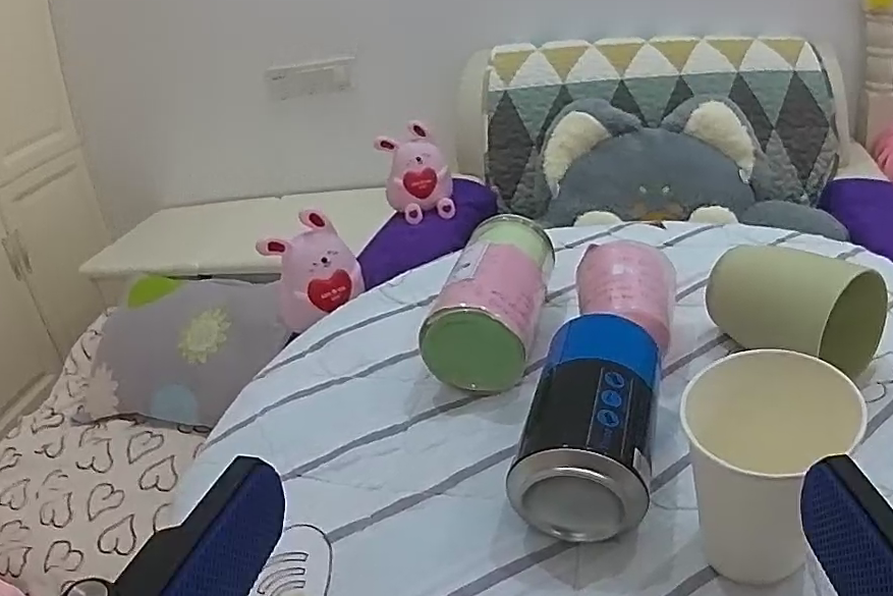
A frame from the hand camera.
1. need width of the blue-black can at x=582, y=472
[1] 6 centimetres [2] 3 centimetres [3] 12 centimetres
[1]
2. From where this photo was taken, how far away is the grey plush at x=645, y=172?
[1] 153 centimetres [2] 100 centimetres
[2]
3. Which has the lower depth value, the white paper cup at x=764, y=417 or the pale green cup at x=769, y=296?
[1] the pale green cup [2] the white paper cup
[2]
4. depth from camera for the blue-black can at x=582, y=472
[1] 25 centimetres [2] 16 centimetres
[1]
